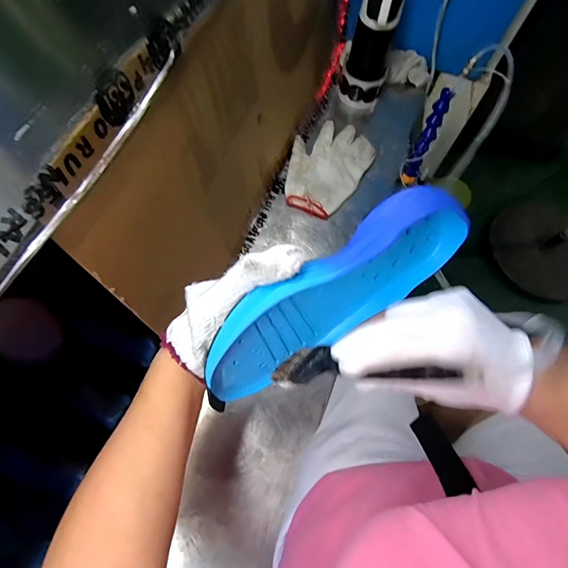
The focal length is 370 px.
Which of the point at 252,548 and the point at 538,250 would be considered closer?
the point at 252,548

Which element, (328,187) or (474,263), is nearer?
(328,187)

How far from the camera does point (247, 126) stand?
0.462 metres

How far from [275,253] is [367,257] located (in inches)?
3.24

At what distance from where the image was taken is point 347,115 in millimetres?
732

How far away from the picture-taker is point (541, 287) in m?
1.349

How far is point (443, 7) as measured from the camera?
64.2 centimetres

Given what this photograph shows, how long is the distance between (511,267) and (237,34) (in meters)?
1.358

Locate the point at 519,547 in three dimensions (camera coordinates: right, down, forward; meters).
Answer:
(0.136, 0.153, 0.211)

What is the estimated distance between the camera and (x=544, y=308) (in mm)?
1369

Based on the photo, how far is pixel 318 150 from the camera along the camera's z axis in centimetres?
64.8

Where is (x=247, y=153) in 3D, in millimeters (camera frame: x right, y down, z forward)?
(-49, -175, 488)

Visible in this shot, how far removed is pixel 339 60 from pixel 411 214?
1.991 ft

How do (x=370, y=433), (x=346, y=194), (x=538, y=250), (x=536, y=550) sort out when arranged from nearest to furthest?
1. (x=536, y=550)
2. (x=370, y=433)
3. (x=346, y=194)
4. (x=538, y=250)

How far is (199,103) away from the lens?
0.335 metres

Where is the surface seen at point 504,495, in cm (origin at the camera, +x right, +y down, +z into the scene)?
(15.3, 14.7, 25.3)

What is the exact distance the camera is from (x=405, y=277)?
12.37 inches

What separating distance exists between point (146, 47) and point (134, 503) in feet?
1.001

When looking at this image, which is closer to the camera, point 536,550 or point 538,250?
point 536,550

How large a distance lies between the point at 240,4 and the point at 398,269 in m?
0.298

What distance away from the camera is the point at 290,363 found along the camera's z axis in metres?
0.311

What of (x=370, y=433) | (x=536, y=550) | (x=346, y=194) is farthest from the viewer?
(x=346, y=194)

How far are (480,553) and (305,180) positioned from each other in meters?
0.531
